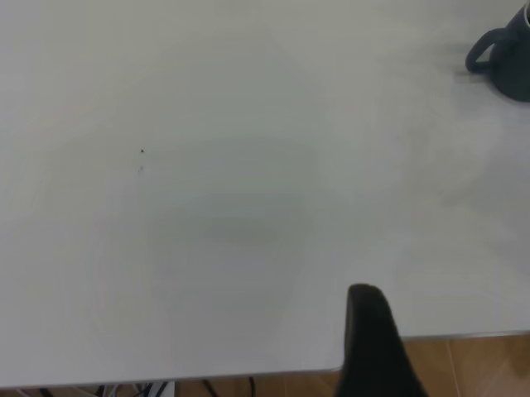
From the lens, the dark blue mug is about 56 centimetres away.
